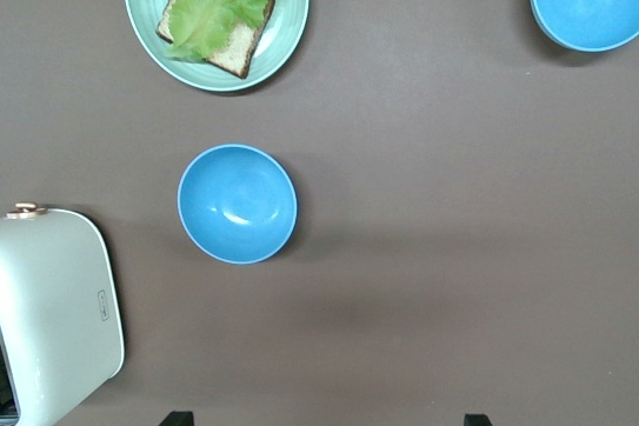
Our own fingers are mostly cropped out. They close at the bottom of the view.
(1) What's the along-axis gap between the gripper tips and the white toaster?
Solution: 29.5cm
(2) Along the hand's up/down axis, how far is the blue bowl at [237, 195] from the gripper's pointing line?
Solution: up: 9.4cm
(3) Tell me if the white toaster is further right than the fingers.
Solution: nope
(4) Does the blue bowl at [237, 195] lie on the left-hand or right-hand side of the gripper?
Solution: left
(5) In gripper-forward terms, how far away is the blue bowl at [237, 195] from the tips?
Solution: 40.0cm
